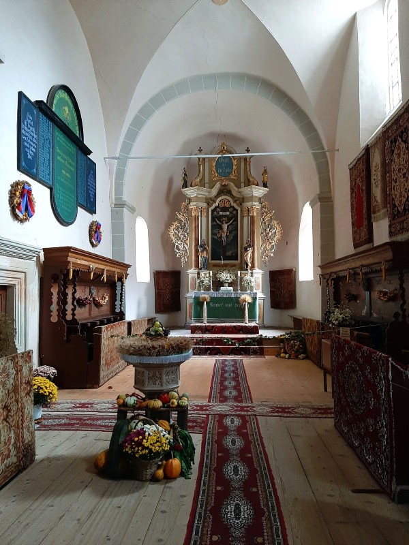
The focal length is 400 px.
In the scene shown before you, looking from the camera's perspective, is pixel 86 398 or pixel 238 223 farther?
pixel 238 223

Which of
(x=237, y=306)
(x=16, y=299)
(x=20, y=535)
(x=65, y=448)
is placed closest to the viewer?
(x=20, y=535)

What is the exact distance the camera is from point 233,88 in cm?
1091

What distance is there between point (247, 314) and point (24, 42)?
852cm

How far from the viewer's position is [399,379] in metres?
2.93

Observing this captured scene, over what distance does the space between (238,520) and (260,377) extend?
4.75 m

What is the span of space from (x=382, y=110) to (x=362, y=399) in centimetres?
624

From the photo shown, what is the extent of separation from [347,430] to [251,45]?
8788 mm

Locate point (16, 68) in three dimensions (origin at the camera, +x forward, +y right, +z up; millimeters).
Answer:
(5844, -2727, 2965)

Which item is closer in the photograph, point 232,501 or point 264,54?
point 232,501

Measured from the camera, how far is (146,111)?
1048cm

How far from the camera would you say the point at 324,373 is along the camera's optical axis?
20.3 feet

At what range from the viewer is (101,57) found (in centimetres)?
905

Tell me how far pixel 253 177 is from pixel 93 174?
20.9ft

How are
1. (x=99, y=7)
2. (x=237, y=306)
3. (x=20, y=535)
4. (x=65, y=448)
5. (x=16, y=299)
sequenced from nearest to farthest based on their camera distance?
(x=20, y=535), (x=65, y=448), (x=16, y=299), (x=99, y=7), (x=237, y=306)

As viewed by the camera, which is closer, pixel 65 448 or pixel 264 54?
pixel 65 448

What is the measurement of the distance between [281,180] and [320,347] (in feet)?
24.4

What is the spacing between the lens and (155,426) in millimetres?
3420

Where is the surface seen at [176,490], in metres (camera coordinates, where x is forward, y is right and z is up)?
(3.11, -0.21, -1.69)

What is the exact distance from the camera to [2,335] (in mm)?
3477

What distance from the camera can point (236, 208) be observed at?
13617mm

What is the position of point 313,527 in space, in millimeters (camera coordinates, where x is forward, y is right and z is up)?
(2596, 706, -1647)

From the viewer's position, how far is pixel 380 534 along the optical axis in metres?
2.52
